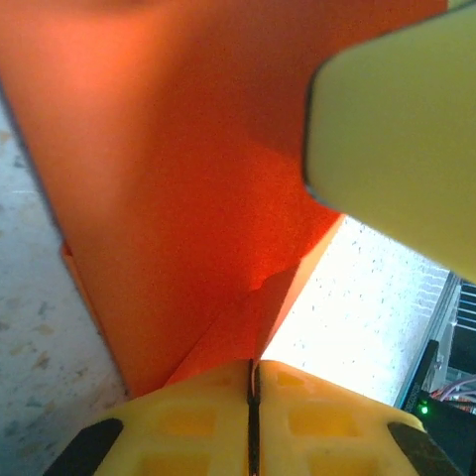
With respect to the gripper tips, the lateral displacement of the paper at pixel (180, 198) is 15 mm left.
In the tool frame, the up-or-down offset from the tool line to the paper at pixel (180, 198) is 44 mm up.
